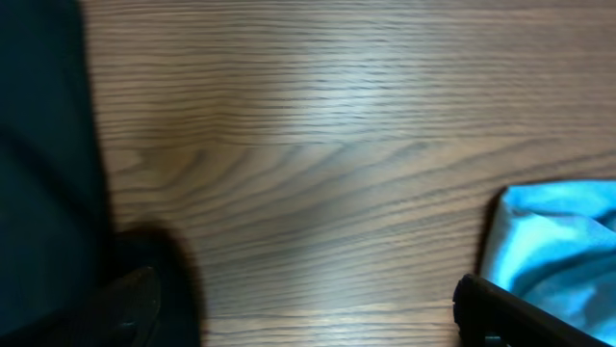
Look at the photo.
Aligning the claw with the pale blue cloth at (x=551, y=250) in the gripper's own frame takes 15.8 cm to the right and 6.1 cm down.
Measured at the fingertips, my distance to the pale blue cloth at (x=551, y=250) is 19.2 cm.
